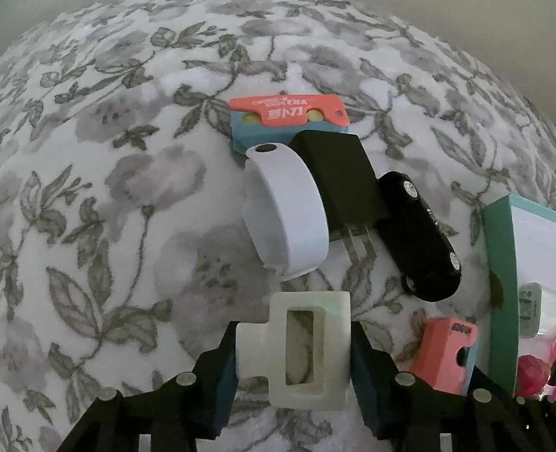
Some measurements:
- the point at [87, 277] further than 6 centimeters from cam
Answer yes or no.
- yes
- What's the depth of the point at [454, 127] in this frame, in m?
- 0.186 meters
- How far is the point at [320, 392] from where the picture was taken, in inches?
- 3.7 inches
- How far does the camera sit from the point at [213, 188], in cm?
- 15.2 centimeters
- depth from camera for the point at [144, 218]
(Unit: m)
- 0.142 meters
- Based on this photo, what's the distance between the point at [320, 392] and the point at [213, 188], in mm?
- 119 millimeters
